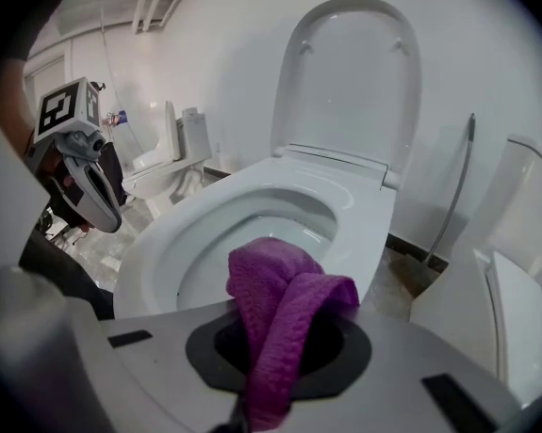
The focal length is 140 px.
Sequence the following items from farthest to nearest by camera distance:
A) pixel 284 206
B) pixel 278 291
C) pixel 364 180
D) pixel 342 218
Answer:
pixel 284 206
pixel 364 180
pixel 342 218
pixel 278 291

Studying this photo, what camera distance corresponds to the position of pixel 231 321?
6.3cm

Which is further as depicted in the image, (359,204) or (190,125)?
(190,125)

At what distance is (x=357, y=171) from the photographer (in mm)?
319

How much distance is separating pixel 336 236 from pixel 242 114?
1.186 m

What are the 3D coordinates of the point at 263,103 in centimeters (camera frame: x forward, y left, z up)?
(82.3, 6.0, 76.4)

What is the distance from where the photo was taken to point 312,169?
0.367m

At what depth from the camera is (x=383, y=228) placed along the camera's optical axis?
0.184m

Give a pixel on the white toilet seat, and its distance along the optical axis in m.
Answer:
(349, 222), 0.212 m

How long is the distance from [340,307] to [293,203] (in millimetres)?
326

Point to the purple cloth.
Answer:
(280, 312)

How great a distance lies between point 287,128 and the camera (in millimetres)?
435

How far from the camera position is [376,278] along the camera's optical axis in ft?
1.828

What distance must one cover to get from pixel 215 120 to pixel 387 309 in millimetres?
1884

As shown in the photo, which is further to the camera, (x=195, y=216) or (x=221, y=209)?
(x=221, y=209)

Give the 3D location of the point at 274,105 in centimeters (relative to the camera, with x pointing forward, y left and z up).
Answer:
(37.6, -0.7, 33.8)

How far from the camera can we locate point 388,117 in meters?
0.245

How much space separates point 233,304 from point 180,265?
220 millimetres

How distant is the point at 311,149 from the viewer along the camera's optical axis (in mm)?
402
